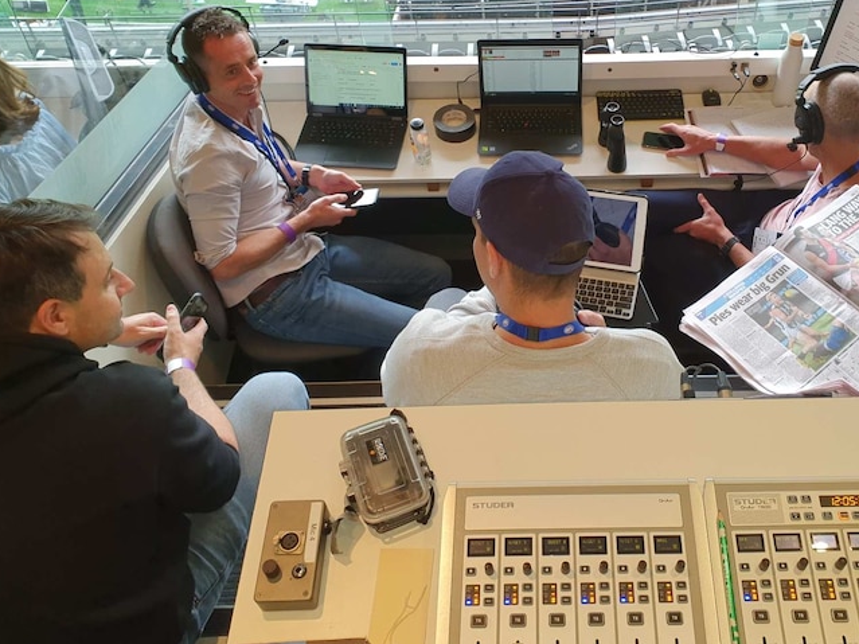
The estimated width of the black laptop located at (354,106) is 0.32 m.
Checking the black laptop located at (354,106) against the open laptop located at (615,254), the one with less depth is the open laptop.
